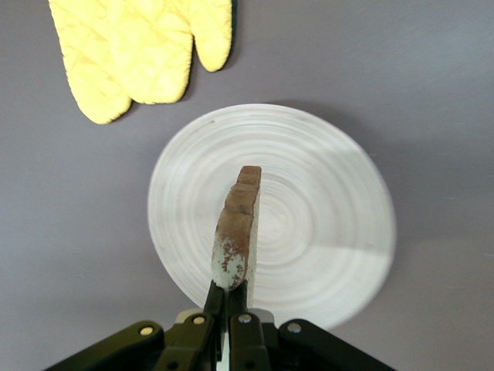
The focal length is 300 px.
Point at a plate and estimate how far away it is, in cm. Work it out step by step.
Location: (326, 237)
Edges: (149, 184), (393, 243)
Span in pixels = √((393 - 149)² + (243 - 184)²) = 251 px
Real span ≈ 29.8 cm
Distance from the camera = focal length × real span / span in pixels = 300 × 29.8 / 251 = 35.6 cm
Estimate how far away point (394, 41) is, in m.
0.304
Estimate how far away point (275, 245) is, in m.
0.393
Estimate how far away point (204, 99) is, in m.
0.381
